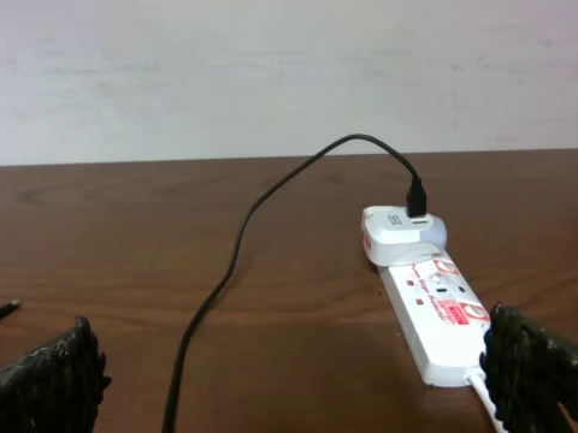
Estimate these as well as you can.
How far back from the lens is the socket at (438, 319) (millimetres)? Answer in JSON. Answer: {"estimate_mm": 292}
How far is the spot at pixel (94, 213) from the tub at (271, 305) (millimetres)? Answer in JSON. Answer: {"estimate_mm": null}
